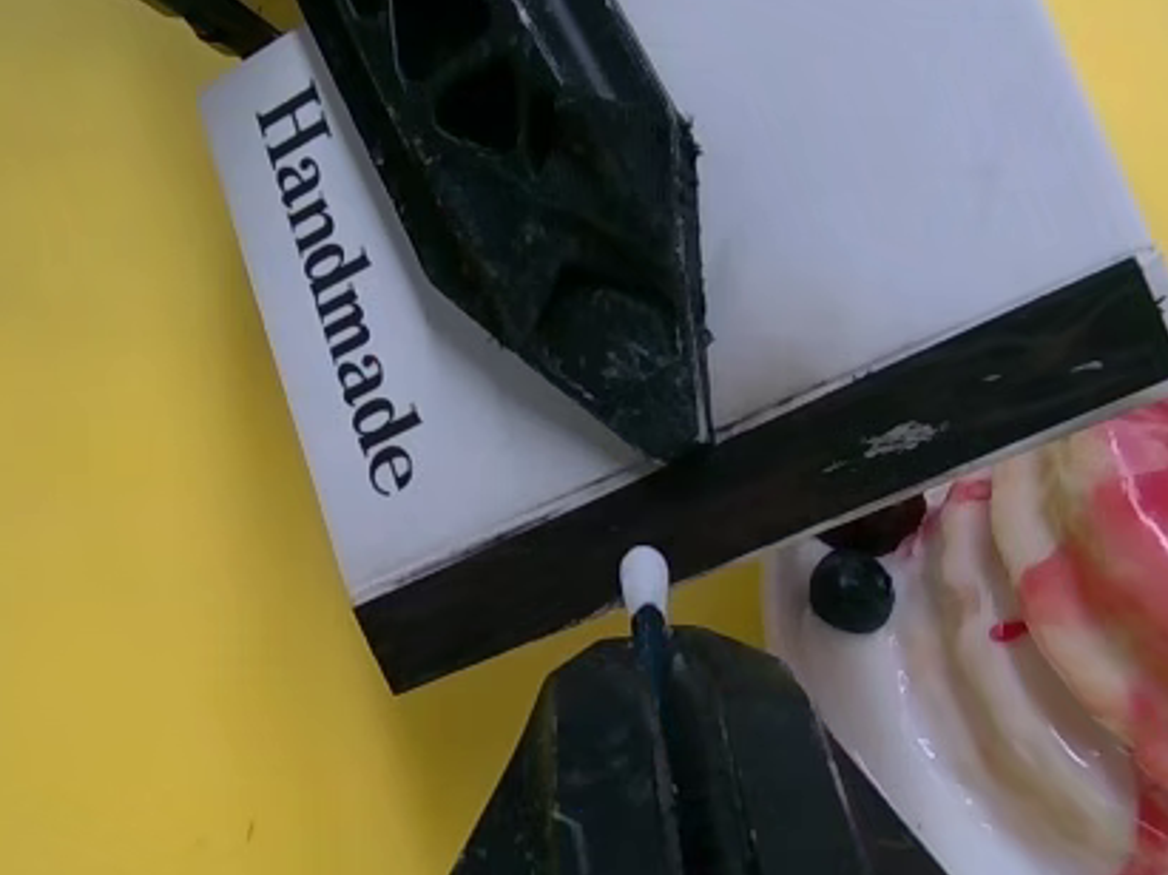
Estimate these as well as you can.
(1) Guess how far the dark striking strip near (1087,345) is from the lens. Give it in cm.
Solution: 9.4 cm.
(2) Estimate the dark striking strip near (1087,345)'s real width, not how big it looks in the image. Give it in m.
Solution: 0.011 m.
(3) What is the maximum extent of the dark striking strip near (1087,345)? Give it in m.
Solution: 0.084 m.
